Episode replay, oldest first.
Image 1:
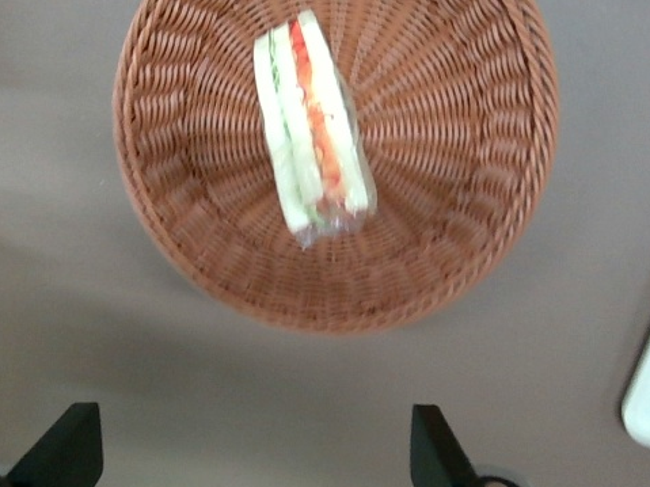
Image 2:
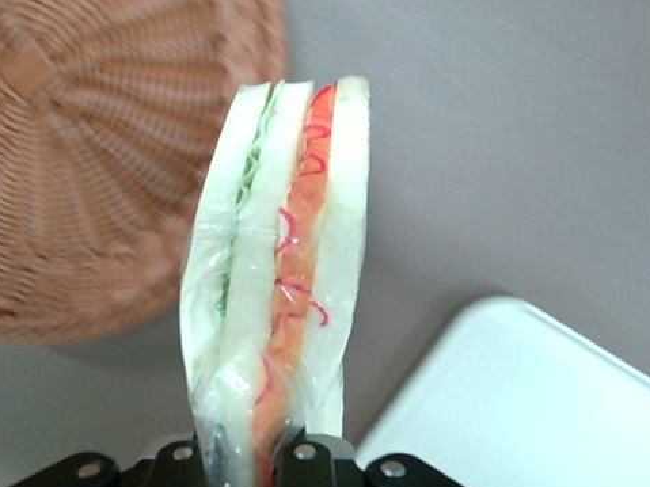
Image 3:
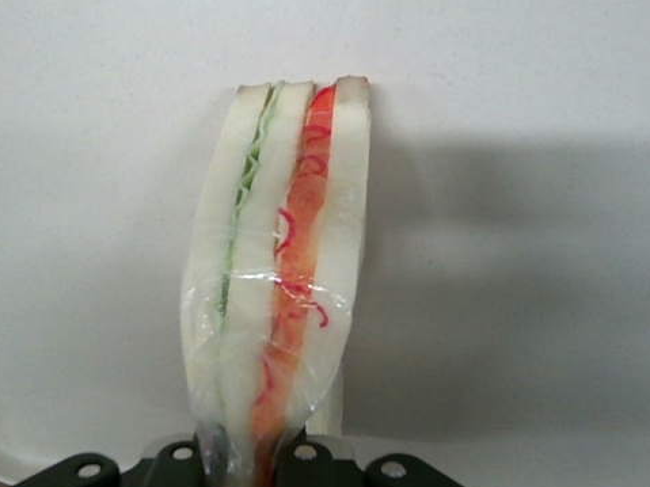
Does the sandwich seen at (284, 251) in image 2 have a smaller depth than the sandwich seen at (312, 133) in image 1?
yes

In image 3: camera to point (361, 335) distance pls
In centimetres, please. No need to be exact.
22 centimeters

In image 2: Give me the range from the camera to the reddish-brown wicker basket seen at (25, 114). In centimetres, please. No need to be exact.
30 centimeters

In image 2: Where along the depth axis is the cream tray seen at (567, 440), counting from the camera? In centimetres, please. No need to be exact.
35 centimeters

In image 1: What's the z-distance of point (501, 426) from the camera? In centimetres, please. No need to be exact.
49 centimeters

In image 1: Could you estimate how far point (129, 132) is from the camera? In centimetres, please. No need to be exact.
35 centimeters

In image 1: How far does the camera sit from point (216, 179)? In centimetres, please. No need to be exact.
41 centimeters

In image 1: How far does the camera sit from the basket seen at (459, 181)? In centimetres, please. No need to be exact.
40 centimeters

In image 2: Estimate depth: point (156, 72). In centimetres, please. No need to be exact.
29 centimeters

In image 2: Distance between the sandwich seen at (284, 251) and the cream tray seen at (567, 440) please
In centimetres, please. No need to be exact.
30 centimeters

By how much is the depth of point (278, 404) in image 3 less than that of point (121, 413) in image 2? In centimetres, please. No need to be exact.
22 centimeters

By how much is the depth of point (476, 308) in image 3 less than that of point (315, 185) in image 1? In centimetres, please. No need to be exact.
7 centimeters

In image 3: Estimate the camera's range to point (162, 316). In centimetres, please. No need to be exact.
23 centimeters

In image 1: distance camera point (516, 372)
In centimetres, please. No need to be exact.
47 centimeters

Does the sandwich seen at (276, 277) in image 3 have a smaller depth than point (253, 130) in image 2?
yes

